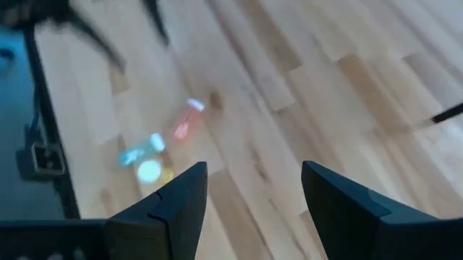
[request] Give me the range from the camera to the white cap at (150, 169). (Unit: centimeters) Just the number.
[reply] 34.5
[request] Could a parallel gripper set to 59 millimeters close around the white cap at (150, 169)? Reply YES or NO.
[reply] YES
